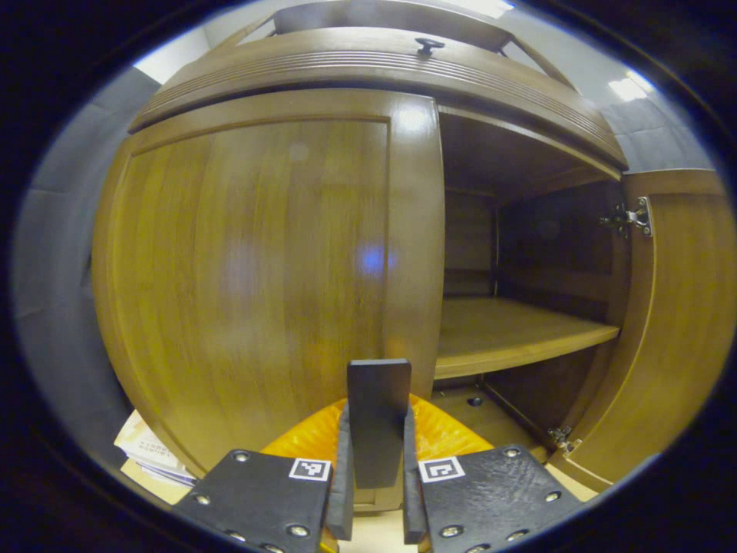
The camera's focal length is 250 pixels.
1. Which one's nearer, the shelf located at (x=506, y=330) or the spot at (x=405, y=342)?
the spot at (x=405, y=342)
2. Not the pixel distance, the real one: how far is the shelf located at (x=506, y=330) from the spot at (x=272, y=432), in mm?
277 mm
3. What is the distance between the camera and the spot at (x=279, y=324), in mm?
141 mm
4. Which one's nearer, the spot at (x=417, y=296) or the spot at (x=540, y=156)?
the spot at (x=417, y=296)
